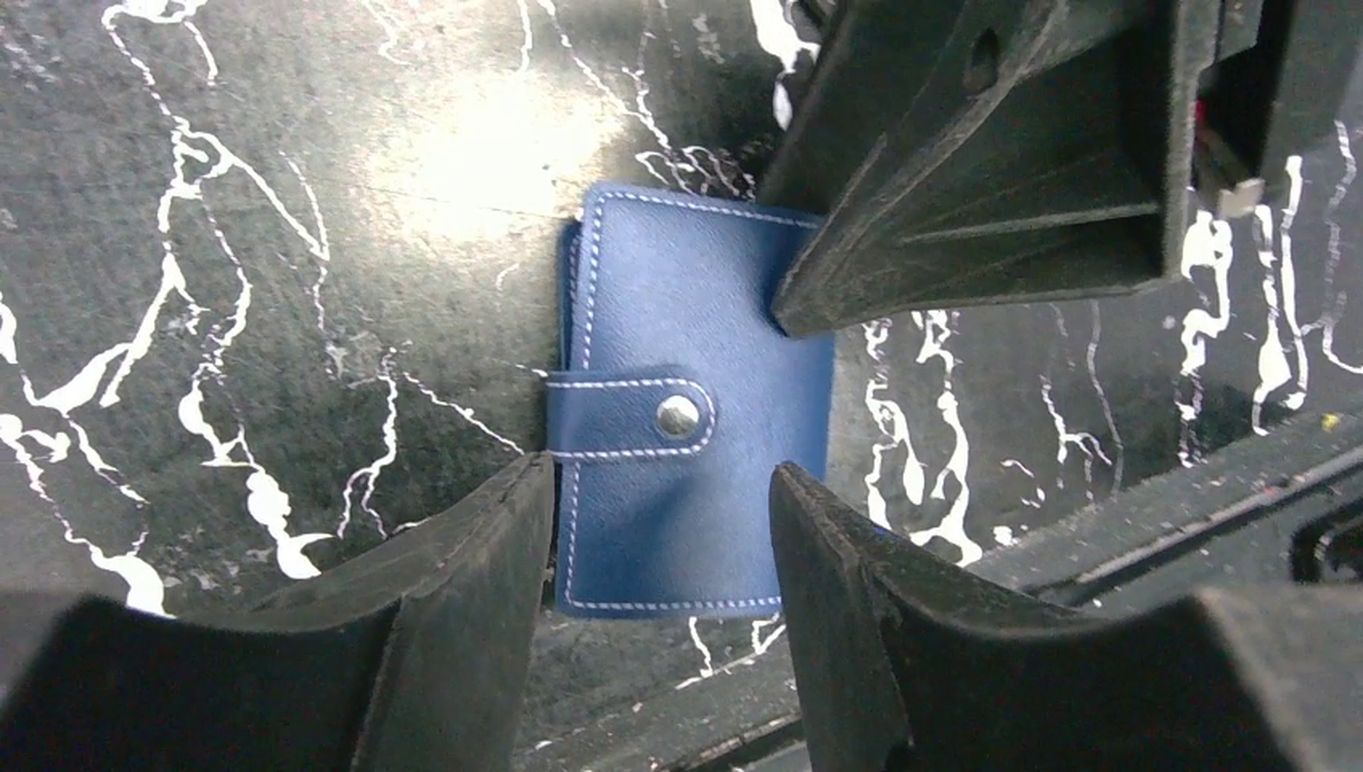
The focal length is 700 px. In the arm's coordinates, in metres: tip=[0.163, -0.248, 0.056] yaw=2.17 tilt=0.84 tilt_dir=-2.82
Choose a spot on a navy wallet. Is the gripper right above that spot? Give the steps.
Navy wallet: at (688, 393)
Spot straight below the gripper: (636, 460)
Offset right in the picture: about 0.013 m
Offset up in the picture: about 0.015 m
Picture right, in the arm's axes = (cos(yaw), sin(yaw)) = (cos(2.17), sin(2.17)) = (-0.564, 0.826)
Picture up, in the arm's axes = (-sin(yaw), cos(yaw)) = (-0.826, -0.564)
Move = offset right * picture right + offset up * picture up = 0.013 * (-0.564, 0.826) + 0.015 * (-0.826, -0.564) = (-0.020, 0.002) m
Target = tip + move = (0.163, -0.248) + (-0.020, 0.002) = (0.143, -0.246) m
Length of the move = sqrt((-0.020)^2 + 0.002^2) = 0.02010 m
Lined up (within 0.02 m)? 0.02010 >= 0.02, so no
